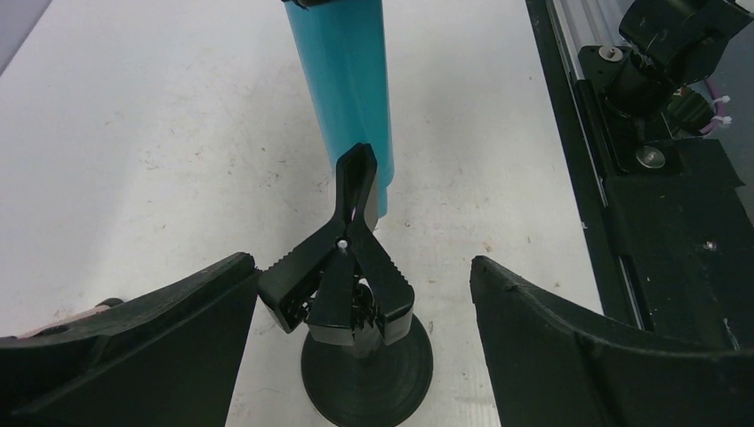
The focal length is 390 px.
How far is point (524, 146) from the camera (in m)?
0.432
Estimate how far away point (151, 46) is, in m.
0.517
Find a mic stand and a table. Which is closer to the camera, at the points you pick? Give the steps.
Mic stand: pixel (366, 374), depth ~ 31.6 cm
Table: pixel (133, 133), depth ~ 44.7 cm
Depths: 31.6 < 44.7
Answer: mic stand
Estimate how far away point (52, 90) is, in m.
0.480
